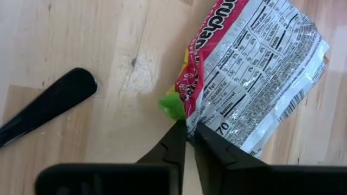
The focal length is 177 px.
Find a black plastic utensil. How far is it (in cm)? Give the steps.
Position in the image: (46, 110)
Edge pixels: (36, 97), (51, 119)
Size in pixels = sqrt((51 - 36)^2 + (119 - 97)^2) = 27 px
Actual size ≈ 1.2 cm
Depth = focal length * actual size / size in pixels = 177 * 1.2 / 27 = 7.9 cm
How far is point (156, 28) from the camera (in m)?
0.109
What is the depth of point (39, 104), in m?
0.084
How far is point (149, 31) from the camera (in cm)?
10.7
